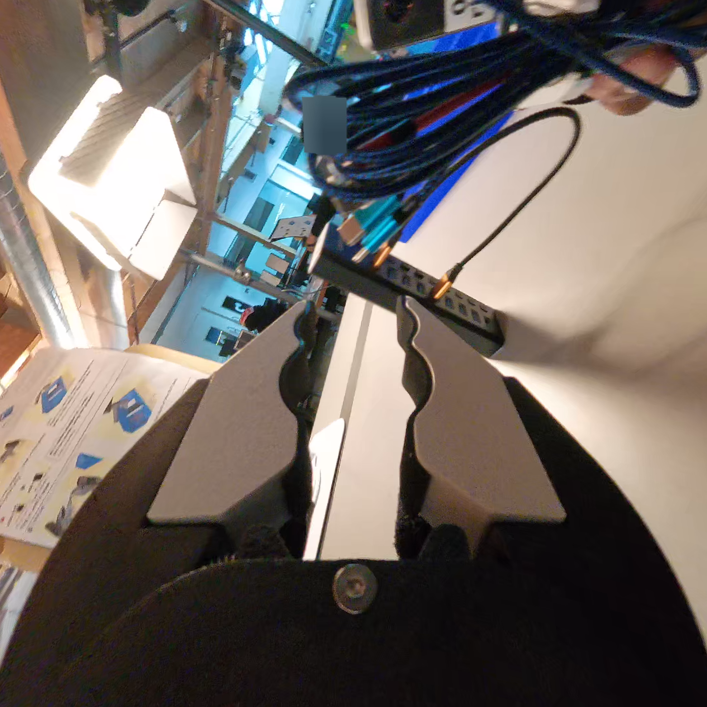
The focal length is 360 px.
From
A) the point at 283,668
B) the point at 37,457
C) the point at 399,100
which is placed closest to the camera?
the point at 283,668

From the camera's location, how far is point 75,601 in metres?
0.05

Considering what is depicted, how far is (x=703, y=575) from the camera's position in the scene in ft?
0.46

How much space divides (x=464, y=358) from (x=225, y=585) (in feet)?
0.25

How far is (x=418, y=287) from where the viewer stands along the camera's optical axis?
276 mm

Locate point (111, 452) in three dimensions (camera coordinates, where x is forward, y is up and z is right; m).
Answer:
(0.545, -0.143, -0.356)

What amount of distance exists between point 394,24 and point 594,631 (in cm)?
28.5

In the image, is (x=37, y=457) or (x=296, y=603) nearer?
(x=296, y=603)

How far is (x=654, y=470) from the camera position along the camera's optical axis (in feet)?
0.55

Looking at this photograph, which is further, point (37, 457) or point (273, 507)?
point (37, 457)

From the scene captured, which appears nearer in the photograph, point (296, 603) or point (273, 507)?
point (296, 603)

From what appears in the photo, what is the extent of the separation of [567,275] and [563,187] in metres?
0.10

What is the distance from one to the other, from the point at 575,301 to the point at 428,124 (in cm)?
19.5

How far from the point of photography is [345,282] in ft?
0.87

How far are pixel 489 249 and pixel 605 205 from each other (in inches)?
5.00

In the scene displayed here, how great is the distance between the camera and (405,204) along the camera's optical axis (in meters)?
0.12

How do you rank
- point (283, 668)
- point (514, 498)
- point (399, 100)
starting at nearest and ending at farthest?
point (283, 668) → point (514, 498) → point (399, 100)

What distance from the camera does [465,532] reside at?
2.58 inches

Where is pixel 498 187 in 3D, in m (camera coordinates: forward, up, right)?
(0.407, 0.191, 0.166)

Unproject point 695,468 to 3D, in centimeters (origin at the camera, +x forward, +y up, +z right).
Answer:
(15.4, -4.8, 14.4)

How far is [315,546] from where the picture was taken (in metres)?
0.48

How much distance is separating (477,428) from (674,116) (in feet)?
0.94

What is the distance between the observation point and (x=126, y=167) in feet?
1.74
